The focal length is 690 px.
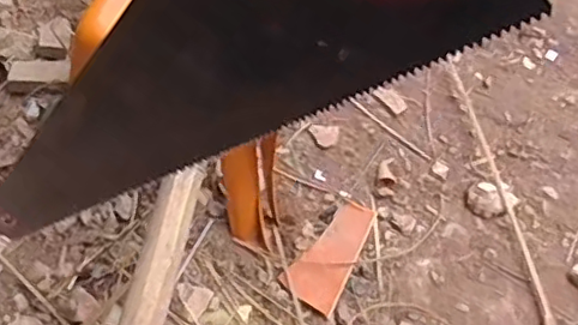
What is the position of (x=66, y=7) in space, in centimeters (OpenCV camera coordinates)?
(-34.0, -23.7, 102.6)

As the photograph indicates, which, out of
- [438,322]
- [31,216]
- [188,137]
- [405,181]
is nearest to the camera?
[188,137]

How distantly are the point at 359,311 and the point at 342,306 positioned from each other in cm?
2.0

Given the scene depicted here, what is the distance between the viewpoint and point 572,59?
3.519 feet

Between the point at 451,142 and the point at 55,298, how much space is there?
551 millimetres

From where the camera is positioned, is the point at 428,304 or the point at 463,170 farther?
the point at 463,170

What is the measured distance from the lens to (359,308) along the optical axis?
824 mm

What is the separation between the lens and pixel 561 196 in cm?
93.7

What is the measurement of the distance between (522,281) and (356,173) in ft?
0.767

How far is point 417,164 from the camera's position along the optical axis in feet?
3.093

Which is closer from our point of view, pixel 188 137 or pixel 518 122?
pixel 188 137

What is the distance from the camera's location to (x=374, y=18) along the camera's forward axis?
0.290 m

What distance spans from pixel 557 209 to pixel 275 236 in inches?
14.24

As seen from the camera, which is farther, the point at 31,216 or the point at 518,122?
the point at 518,122

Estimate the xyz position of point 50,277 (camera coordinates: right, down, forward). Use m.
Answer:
(-0.271, 0.131, 0.770)

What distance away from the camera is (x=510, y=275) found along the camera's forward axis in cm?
86.2

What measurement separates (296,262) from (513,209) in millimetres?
286

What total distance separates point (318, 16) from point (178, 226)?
1.278ft

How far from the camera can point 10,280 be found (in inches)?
30.18

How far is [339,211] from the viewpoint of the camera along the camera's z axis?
0.886 metres

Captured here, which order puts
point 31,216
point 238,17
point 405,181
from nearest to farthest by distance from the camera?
point 238,17, point 31,216, point 405,181

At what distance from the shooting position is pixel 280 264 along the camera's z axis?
2.760 ft

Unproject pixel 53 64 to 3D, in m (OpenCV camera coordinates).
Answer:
(-0.317, -0.132, 0.902)
